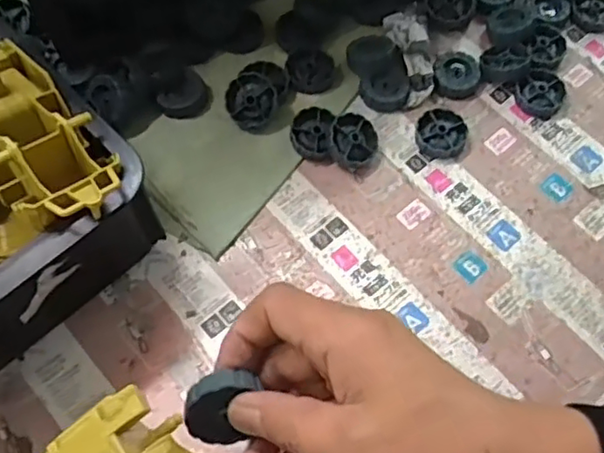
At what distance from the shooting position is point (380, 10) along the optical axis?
20.18 inches

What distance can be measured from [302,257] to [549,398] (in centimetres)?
18.8

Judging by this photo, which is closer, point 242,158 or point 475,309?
point 475,309

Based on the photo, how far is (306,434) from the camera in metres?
0.248

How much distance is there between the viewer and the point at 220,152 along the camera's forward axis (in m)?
0.464

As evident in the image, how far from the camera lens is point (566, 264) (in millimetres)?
414

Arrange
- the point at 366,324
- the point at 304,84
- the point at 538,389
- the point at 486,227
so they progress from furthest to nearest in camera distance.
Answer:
the point at 304,84, the point at 486,227, the point at 538,389, the point at 366,324

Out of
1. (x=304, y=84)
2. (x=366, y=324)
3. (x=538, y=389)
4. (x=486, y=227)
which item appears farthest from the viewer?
(x=304, y=84)

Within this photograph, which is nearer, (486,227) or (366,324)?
(366,324)

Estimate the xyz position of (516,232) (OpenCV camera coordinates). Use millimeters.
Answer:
(155, 4, 429)

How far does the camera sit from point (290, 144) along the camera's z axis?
18.27 inches

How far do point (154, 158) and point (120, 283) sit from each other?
0.097 meters

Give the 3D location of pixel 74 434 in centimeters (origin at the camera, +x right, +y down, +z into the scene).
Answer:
(-8.9, 8.2, 24.4)

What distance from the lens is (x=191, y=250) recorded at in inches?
16.89

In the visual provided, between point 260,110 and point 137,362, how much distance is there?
0.201 m

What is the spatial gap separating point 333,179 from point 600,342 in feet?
0.717

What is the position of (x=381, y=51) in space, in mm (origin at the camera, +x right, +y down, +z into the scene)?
(62, -135, 473)

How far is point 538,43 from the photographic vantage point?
1.591 feet

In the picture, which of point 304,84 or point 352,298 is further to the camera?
point 304,84

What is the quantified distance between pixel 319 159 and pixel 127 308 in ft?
0.558

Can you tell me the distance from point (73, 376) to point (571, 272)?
340 mm

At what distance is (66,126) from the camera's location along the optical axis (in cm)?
32.8

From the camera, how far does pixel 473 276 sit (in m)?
0.417
